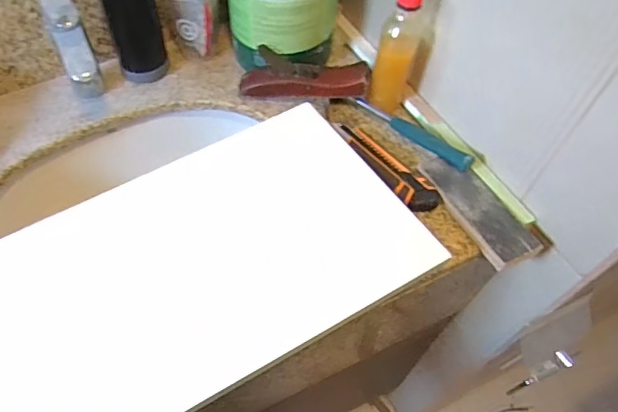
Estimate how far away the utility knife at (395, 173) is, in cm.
65.8
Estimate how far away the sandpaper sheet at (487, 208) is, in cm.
61.2
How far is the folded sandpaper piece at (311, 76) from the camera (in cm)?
72.1
